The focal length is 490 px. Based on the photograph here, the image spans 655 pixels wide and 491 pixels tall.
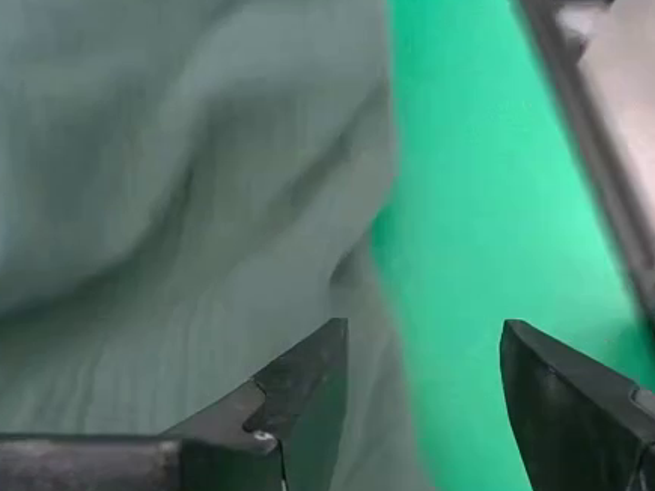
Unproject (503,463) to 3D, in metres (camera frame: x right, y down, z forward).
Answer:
(0.063, 0.078, 0.167)

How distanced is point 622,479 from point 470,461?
12.3 centimetres

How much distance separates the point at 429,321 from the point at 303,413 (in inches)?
5.23

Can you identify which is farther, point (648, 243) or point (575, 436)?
point (648, 243)

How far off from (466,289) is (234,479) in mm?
165

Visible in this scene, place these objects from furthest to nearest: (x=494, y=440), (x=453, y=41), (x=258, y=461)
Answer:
1. (x=453, y=41)
2. (x=494, y=440)
3. (x=258, y=461)

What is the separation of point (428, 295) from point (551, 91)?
13.1 centimetres

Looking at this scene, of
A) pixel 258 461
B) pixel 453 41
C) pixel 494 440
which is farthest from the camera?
pixel 453 41

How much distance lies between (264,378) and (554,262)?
0.538 feet

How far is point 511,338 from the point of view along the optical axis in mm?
92

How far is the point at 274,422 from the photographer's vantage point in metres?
0.062

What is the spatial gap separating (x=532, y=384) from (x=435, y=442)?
10.2 centimetres

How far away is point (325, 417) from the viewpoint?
80 mm

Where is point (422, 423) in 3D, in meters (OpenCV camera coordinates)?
(0.035, 0.065, 0.174)

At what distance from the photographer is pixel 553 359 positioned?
0.078 meters

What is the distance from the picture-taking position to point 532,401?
82 millimetres

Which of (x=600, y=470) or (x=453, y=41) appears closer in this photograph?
(x=600, y=470)

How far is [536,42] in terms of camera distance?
254mm

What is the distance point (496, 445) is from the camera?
0.558 feet

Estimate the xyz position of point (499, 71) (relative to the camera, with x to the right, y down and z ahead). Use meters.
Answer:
(0.089, -0.090, 0.246)

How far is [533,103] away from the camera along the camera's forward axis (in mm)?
237

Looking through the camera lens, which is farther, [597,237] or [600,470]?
[597,237]

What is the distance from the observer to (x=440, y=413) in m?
0.176
